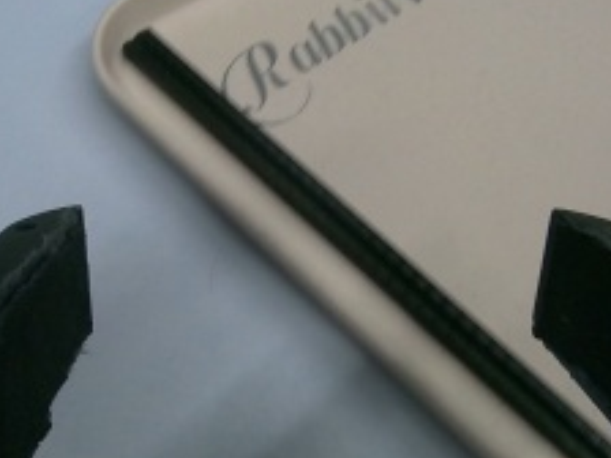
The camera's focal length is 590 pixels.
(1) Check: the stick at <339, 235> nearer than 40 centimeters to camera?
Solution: Yep
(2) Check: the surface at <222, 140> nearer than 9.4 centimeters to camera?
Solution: Nope
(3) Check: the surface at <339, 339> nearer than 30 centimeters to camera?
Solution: Yep
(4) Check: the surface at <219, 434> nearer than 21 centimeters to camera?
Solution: Yep
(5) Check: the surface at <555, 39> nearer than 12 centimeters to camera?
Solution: Nope
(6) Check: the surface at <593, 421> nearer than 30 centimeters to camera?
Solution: Yep
